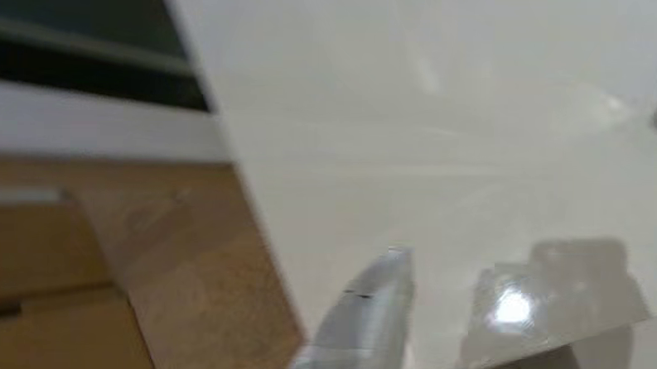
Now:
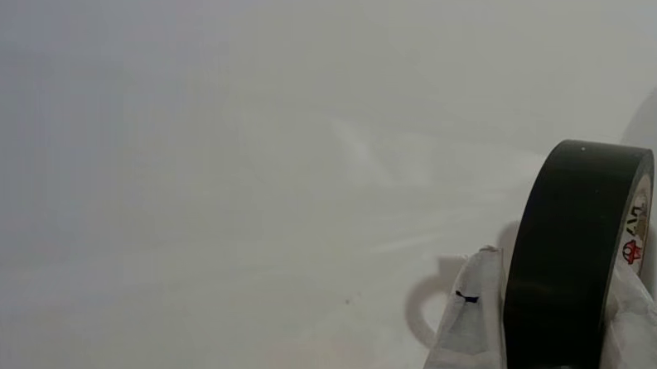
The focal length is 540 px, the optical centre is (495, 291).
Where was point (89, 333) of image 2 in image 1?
[332, 106]
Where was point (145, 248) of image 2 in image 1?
[392, 42]
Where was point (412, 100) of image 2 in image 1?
out of view
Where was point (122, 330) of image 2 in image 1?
[360, 105]
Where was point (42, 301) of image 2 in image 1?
[298, 79]
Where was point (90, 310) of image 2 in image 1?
[337, 88]
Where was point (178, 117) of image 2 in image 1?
out of view
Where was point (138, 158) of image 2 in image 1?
out of view
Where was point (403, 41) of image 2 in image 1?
out of view
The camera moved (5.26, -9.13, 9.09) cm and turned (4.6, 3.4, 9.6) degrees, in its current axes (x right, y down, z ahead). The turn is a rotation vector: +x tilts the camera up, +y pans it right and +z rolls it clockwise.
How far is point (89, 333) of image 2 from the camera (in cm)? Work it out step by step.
Same point in image 1: (332, 106)
Lens distortion: small
With the camera's turn undone = (332, 106) rotated by (-4.6, -3.4, -9.6) degrees = (275, 182)
Parallax in x = 275 − 89 = 186 px
Pixels from centre = 275 − 495 = -220 px
Depth = (focal length × move right − pixels from centre × move ahead) / parallax = (540 × 5.26 − (-220) × 9.09) / 186 = (2840.4 − (-1999.8)) / 186 = 4840.2 / 186 = 26.0 cm
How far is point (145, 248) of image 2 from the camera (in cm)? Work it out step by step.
Same point in image 1: (392, 42)
Lens distortion: small
With the camera's turn undone = (392, 42) rotated by (-4.6, -3.4, -9.6) degrees = (326, 112)
Parallax in x = 326 − 145 = 181 px
Pixels from centre = 326 − 495 = -169 px
Depth = (focal length × move right − pixels from centre × move ahead) / parallax = (540 × 5.26 − (-169) × 9.09) / 181 = (2840.4 − (-1536.21)) / 181 = 4376.61 / 181 = 24.2 cm
